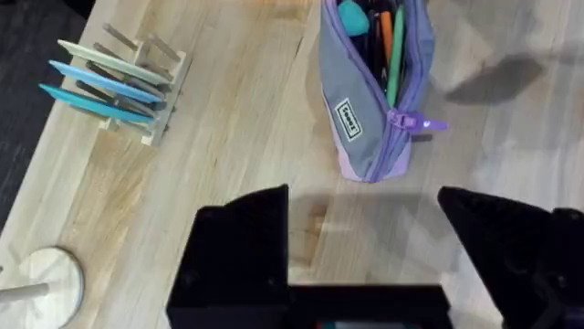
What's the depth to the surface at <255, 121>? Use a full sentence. Along the camera's viewing axis, the surface at <255, 121> is 0.405 meters out.
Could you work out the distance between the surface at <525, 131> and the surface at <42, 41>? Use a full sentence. Taking depth into account, the surface at <525, 131> and the surface at <42, 41> are 1.990 meters apart.
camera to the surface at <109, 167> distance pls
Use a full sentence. The surface at <109, 167> has a depth from the camera of 0.431 meters.
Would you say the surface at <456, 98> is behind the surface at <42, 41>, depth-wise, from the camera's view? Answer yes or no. No
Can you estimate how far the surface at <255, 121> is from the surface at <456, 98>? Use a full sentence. The segment joining the surface at <456, 98> and the surface at <255, 121> has a length of 0.229 meters.
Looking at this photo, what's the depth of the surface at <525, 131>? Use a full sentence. The image puts the surface at <525, 131> at a depth of 0.349 meters.
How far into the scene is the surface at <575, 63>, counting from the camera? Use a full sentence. In camera coordinates, the surface at <575, 63> has a depth of 0.351 meters.
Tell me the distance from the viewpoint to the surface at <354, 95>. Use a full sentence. The image puts the surface at <354, 95> at a depth of 0.314 meters.
